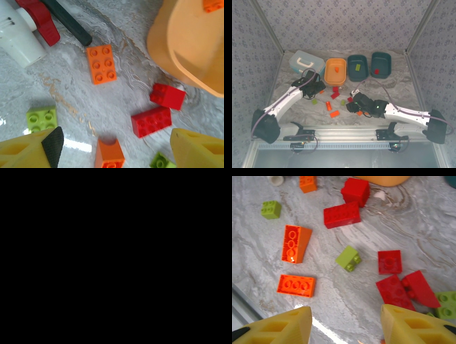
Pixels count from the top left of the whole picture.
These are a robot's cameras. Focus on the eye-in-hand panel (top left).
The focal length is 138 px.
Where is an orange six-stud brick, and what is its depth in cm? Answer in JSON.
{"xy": [101, 64], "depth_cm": 17.7}
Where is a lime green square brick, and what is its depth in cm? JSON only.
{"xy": [42, 118], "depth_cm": 16.2}
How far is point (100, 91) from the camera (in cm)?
20.1
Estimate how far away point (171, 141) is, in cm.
9.1
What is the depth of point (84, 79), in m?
0.191
